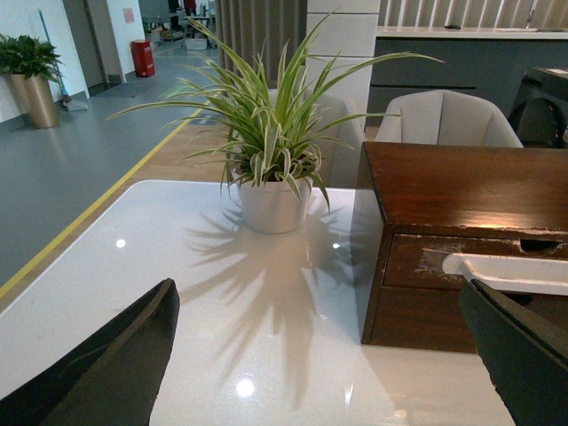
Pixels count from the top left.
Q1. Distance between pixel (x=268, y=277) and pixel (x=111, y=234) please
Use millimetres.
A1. I get 365 mm.

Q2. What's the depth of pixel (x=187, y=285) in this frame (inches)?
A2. Depth: 24.3 in.

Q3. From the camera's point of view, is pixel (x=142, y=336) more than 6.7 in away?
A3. no

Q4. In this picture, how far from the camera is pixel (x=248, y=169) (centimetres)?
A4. Around 68.9 cm.

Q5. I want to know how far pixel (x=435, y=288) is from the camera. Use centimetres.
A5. The depth is 42.3 cm.

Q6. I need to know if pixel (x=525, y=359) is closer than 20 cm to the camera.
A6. yes

